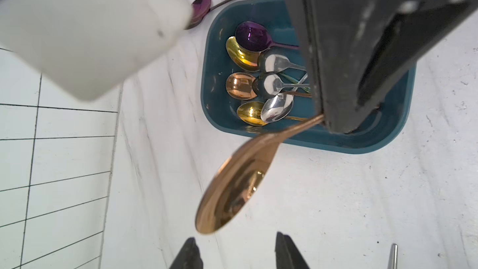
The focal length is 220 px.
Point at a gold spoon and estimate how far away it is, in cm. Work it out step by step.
Pixel: (245, 57)
Edges: (225, 44), (257, 64)
Size in the image = √((257 − 225)² + (64 − 44)²) = 38 px
True size ≈ 5.3 cm
Distance = focal length × true size / size in the image = 220 × 5.3 / 38 = 30.7 cm
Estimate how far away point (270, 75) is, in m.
0.313
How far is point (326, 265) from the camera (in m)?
0.298
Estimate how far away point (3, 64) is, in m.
0.359
